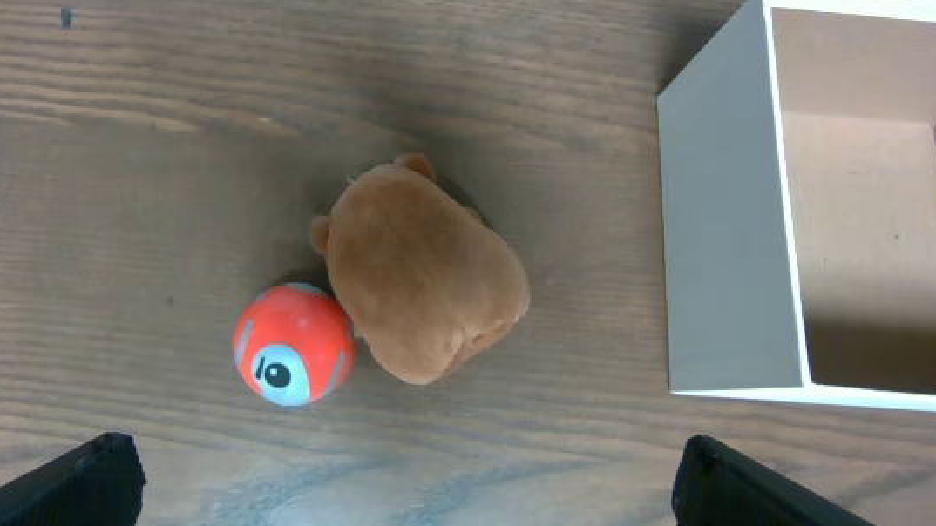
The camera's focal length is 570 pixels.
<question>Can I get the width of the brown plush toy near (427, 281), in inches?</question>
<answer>2.9 in</answer>
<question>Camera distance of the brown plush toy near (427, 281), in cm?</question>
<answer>23.6 cm</answer>
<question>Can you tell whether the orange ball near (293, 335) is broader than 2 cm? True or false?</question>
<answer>True</answer>
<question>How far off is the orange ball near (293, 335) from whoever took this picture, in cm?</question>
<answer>25.6 cm</answer>
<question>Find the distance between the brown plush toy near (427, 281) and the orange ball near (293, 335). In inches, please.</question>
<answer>2.7 in</answer>
